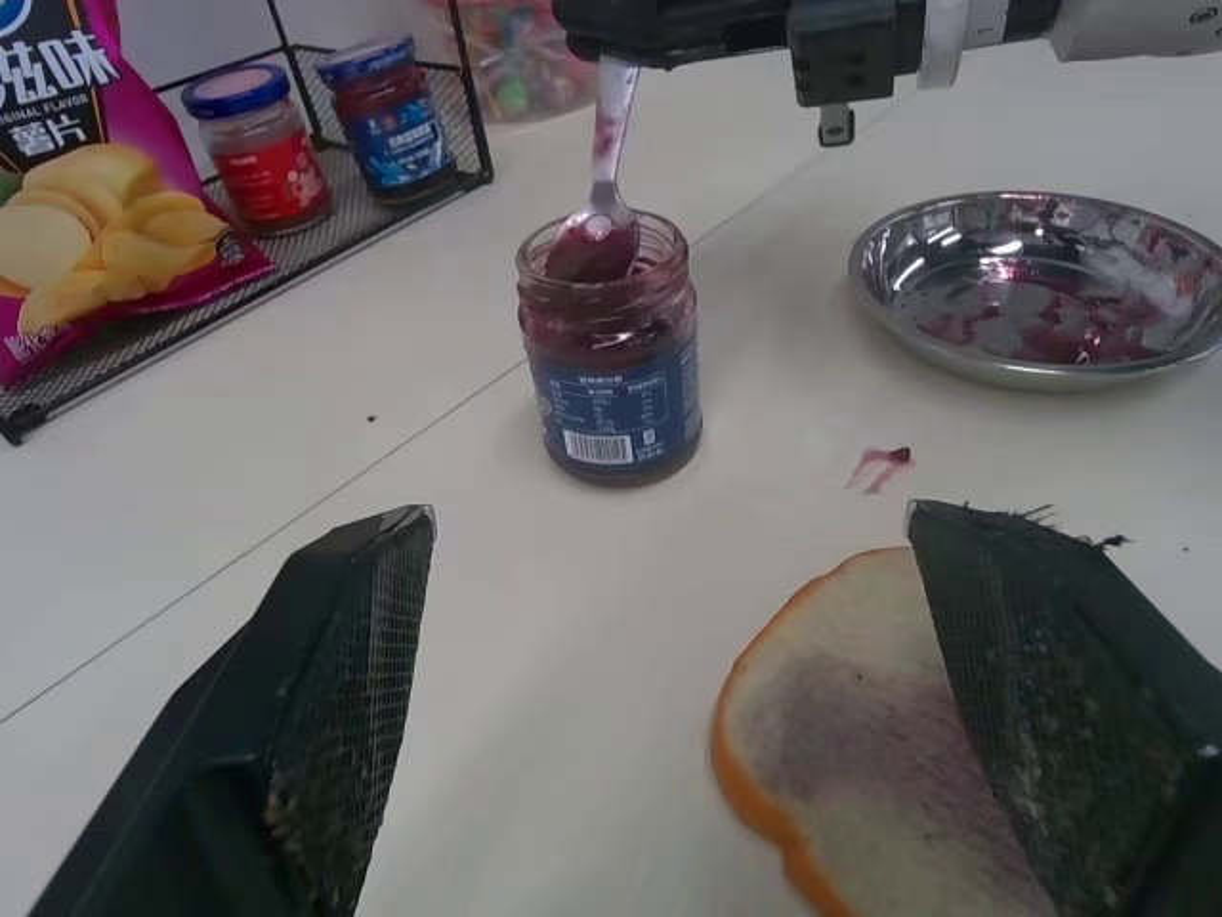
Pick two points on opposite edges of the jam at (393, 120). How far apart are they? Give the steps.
Real size ≈ 5.2 cm
Opposite edges: (348, 137), (432, 106)
Size in pixels = √((432 − 348)² + (137 − 106)²) = 90 px
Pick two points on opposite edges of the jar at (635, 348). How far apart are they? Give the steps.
Real size ≈ 5.3 cm
Opposite edges: (530, 360), (695, 342)
Size in pixels = √((695 − 530)² + (360 − 342)²) = 166 px
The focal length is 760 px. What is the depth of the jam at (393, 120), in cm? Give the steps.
Depth = focal length × real size / size in pixels = 760 × 5.2 / 90 = 43.9 cm
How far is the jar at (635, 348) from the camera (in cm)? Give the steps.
Depth = focal length × real size / size in pixels = 760 × 5.3 / 166 = 24.3 cm
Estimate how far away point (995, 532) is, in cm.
8.3
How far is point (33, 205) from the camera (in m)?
0.316
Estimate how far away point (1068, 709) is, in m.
0.068
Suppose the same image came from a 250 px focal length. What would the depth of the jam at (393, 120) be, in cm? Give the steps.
Depth = focal length × real size / size in pixels = 250 × 5.2 / 90 = 14.4 cm
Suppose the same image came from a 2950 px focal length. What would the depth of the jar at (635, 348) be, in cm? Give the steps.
Depth = focal length × real size / size in pixels = 2950 × 5.3 / 166 = 94.2 cm
